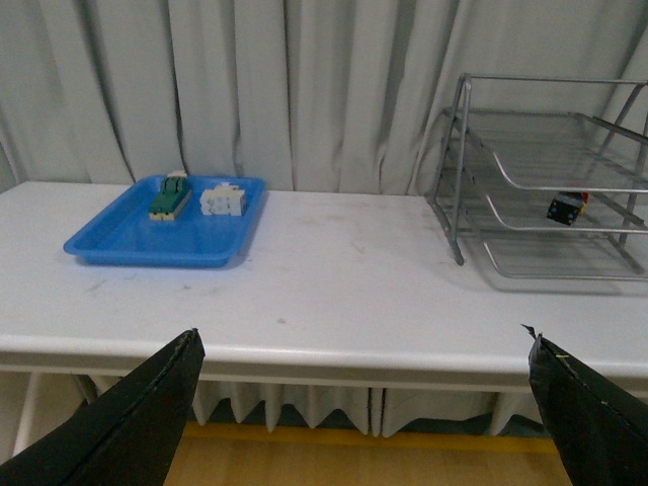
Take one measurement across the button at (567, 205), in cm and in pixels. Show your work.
True size ~ 4.6 cm
Endpoints: (553, 199), (582, 212)
Size in pixels = sqrt((582 - 553)**2 + (212 - 199)**2) = 32 px
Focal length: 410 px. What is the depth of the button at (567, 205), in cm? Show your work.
Distance = focal length * true size / size in pixels = 410 * 4.6 / 32 = 58.9 cm
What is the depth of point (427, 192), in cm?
83.4
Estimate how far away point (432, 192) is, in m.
0.799
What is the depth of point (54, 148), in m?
0.813
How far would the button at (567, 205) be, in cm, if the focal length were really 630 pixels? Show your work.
Distance = focal length * true size / size in pixels = 630 * 4.6 / 32 = 90.6 cm
